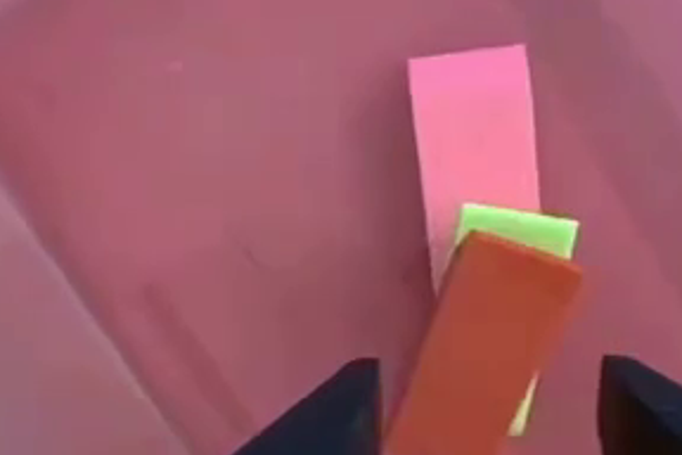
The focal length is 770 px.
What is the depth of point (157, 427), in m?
0.16
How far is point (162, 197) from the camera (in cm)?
14.9
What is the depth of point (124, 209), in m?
0.15
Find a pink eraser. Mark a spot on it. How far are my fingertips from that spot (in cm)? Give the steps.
Where the fingertips would meet: pixel (502, 390), depth ≈ 10.9 cm
Pink eraser: pixel (472, 91), depth ≈ 13.9 cm
Ahead = object depth - fingertip depth = 13.9 - 10.9 = 3.0 cm
Right of the fingertips ≈ -0.3 cm
Down from the fingertips ≈ -4.9 cm
Distance = √(ahead² + right² + down²) = √(3.0² + (-0.3)² + (-4.9)²) = 5.8 cm
